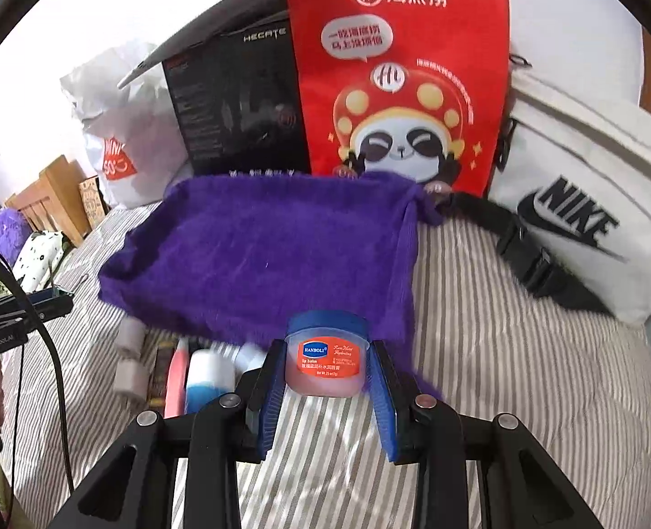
Looking at the purple towel seen at (x=268, y=250) and the lip balm jar seen at (x=326, y=359), the one further back is the purple towel.
The range from the camera to the surface at (x=399, y=184) is 11.3 inches.
The black box seen at (x=241, y=105) has a depth from the camera of 12.5 inches.
Straight-line distance, the purple towel seen at (x=268, y=250) to the lip balm jar seen at (x=326, y=359): 8.0 inches.
Comparing the surface at (x=511, y=261) with the surface at (x=343, y=406), the object at greater depth is the surface at (x=511, y=261).
Along the camera's viewing axis, the surface at (x=343, y=336) is 4.4 inches out.
The camera sees the surface at (x=302, y=267) at a depth of 10.6 inches.
